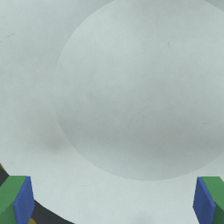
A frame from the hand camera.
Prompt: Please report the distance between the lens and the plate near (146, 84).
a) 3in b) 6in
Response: b

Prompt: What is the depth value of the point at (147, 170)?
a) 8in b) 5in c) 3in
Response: a

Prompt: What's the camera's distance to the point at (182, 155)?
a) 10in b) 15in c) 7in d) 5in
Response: c

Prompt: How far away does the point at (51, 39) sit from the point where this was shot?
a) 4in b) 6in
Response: b

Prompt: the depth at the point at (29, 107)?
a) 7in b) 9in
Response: a

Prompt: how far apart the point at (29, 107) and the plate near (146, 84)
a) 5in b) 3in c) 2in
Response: b

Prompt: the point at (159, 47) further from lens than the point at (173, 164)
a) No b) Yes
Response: a

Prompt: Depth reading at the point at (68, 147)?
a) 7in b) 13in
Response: a

